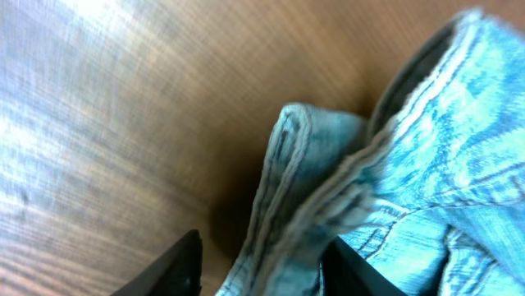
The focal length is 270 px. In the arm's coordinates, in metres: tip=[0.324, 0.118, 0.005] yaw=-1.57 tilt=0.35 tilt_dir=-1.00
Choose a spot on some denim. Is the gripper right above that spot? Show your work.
Denim: pixel (447, 251)
Where the gripper would land: (260, 242)
Offset right in the image ≈ 0.094 m
Offset up in the image ≈ -0.023 m
Image right, in the arm's axes = (cos(yaw), sin(yaw)) = (cos(-1.57), sin(-1.57)) = (0.001, -1.000)
Image up, in the arm's axes = (-sin(yaw), cos(yaw)) = (1.000, 0.001)
Move = offset right × image right + offset up × image up = 0.094 × (0.001, -1.000) + (-0.023) × (1.000, 0.001) = (-0.023, -0.094) m
Goal = tip + move = (0.324, 0.118) + (-0.023, -0.094) = (0.301, 0.024) m
Length of the move = √((-0.023)² + (-0.094)²) = 0.097 m
Lined up (within 0.02 m)? 0.097 ≥ 0.02, so no
